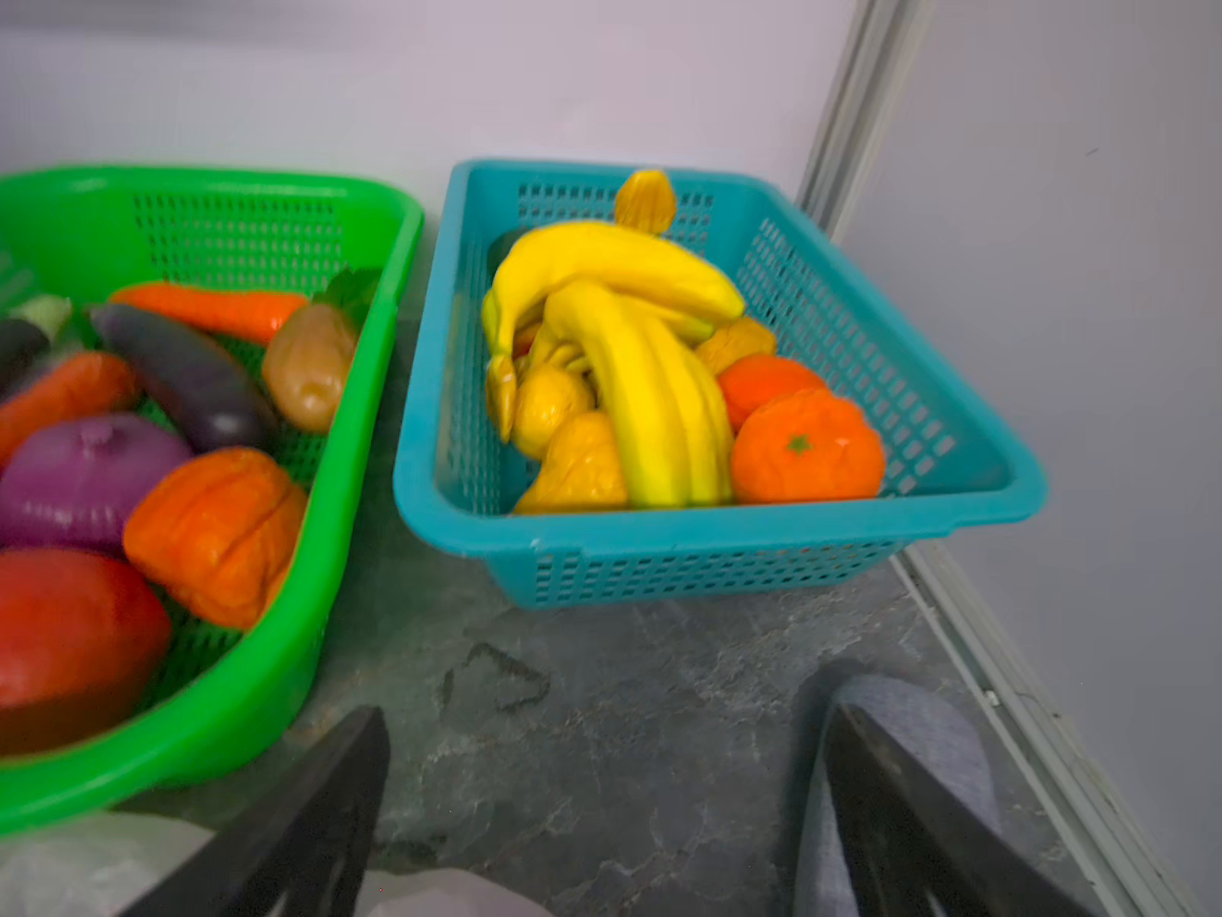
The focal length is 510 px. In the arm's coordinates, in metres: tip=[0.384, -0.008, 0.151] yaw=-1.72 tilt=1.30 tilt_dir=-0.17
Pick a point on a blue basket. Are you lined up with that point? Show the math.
Blue basket: at (696, 547)
Spot straight below the gripper: (574, 890)
Error right in the picture ≈ 0.035 m
Error up in the picture ≈ 0.067 m
Picture right, in the arm's axes = (cos(yaw), sin(yaw)) = (cos(-1.72), sin(-1.72)) = (-0.149, -0.989)
Picture up, in the arm's axes = (-sin(yaw), cos(yaw)) = (0.989, -0.149)
Move = error right × picture right + error up × picture up = 0.035 × (-0.149, -0.989) + 0.067 × (0.989, -0.149) = (0.061, -0.045) m
Goal = tip + move = (0.384, -0.008) + (0.061, -0.045) = (0.445, -0.053) m
Length of the move = √(0.061² + (-0.045)²) = 0.076 m
Lined up (within 0.02 m)? 0.076 ≥ 0.02, so no
